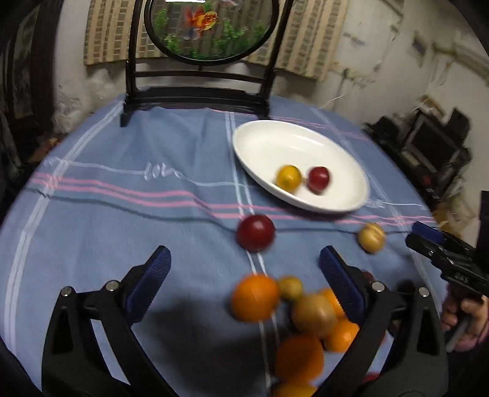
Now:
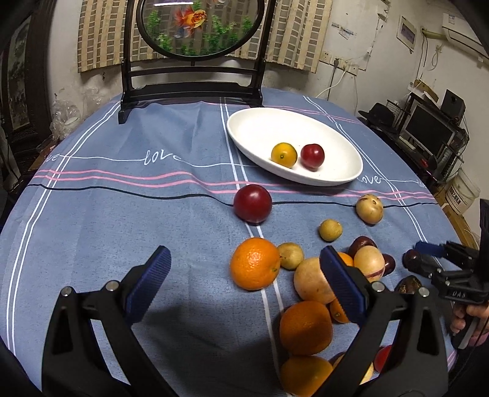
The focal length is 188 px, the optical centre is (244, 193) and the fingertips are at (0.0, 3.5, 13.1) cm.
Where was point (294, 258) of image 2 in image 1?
[293, 292]
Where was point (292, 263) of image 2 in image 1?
[291, 296]
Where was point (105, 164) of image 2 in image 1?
[105, 174]
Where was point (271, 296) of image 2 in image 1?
[269, 328]
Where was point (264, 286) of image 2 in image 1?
[262, 317]
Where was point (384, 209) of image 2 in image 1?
[386, 236]
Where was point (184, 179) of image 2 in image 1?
[186, 200]
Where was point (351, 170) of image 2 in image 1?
[356, 196]
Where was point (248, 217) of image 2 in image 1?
[249, 246]
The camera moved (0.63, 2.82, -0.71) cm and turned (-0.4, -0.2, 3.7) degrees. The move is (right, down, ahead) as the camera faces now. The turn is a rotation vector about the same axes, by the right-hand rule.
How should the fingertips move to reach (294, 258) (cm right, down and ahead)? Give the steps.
Same point in image 1: (293, 292)
Lens distortion: too large to triangulate
Depth by eye ≈ 15.8 cm
Right of the camera ≈ 4.5 cm
Down from the camera ≈ 5.8 cm
Offset = (right, down, depth) - fingertips = (4.5, 5.8, 15.8) - (0.0, 3.5, 13.1) = (4.5, 2.3, 2.7) cm
Is that point where the fingertips would close? no
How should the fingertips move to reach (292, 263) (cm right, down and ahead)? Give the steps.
Same point in image 1: (291, 296)
Lens distortion: too large to triangulate
Depth by eye ≈ 15.7 cm
Right of the camera ≈ 4.3 cm
Down from the camera ≈ 6.2 cm
Offset = (right, down, depth) - fingertips = (4.3, 6.2, 15.7) - (0.0, 3.5, 13.1) = (4.3, 2.7, 2.6) cm
Is that point where the fingertips would close? no
